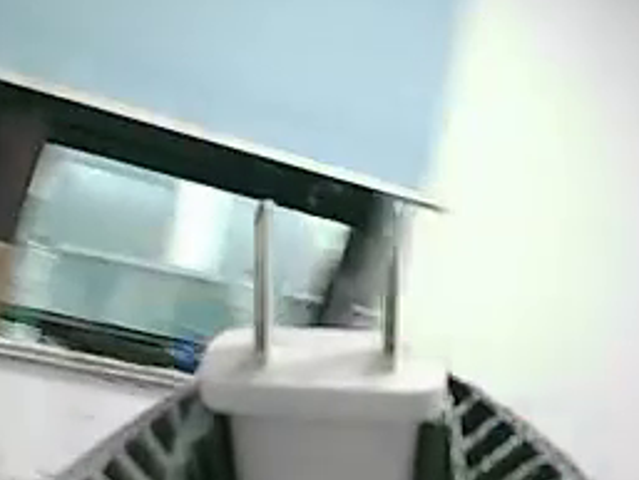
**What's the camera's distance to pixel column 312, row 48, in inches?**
94.0 inches.

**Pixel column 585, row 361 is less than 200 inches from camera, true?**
Yes.

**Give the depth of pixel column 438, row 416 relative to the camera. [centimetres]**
11.5 centimetres.

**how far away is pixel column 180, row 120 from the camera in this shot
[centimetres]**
226.0 centimetres.

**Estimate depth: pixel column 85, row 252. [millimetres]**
2309 millimetres.

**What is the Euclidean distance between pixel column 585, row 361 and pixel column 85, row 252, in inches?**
49.6 inches.

